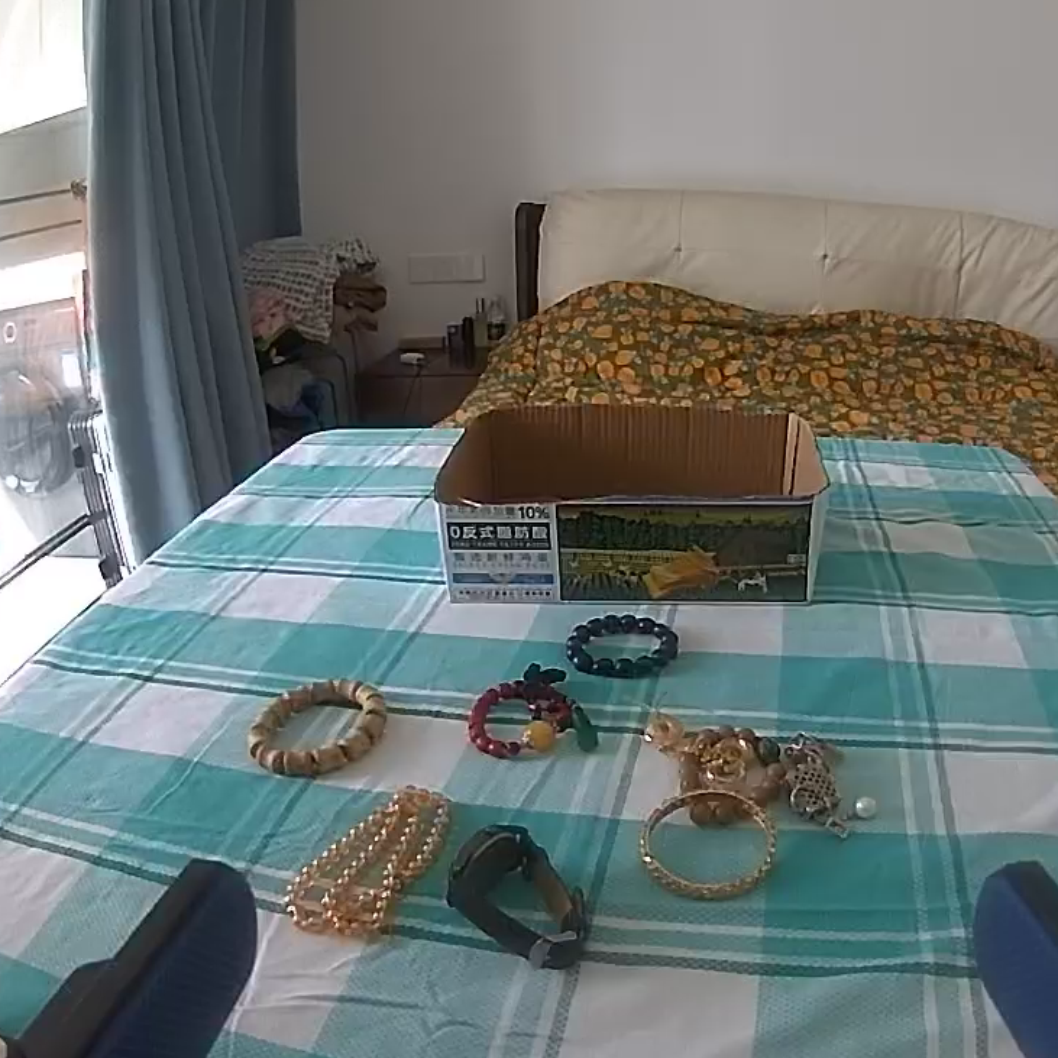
Question: In the camera view, which way is the black wristwatch from the cardboard box at (727, 501): left or right?
Answer: Left

Question: width of the cardboard box at (727, 501) more than 50 centimetres? Return a boolean.
Answer: False

Question: Which way does the cardboard box at (727, 501) have to go in the picture to reach the black wristwatch? Up or down?
Answer: Down

Question: would the black wristwatch travel farther from the camera or closer to it on its way to the cardboard box at (727, 501)?
Answer: Farther

